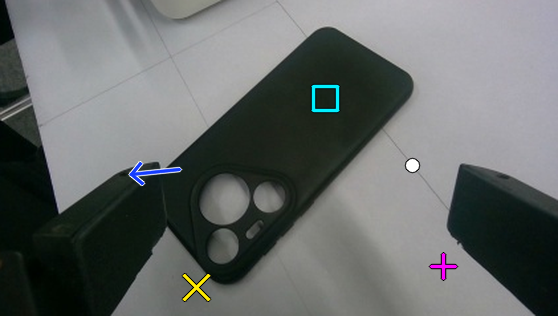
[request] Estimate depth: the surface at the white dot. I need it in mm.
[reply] Approx. 166 millimetres.
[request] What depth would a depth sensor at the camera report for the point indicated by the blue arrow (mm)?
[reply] Approx. 82 millimetres.
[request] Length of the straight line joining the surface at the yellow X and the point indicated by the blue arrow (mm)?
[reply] Approx. 99 millimetres.
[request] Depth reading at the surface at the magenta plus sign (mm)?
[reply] Approx. 145 millimetres.
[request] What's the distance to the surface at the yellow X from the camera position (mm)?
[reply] Approx. 156 millimetres.
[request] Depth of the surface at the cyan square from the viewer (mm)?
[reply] Approx. 176 millimetres.
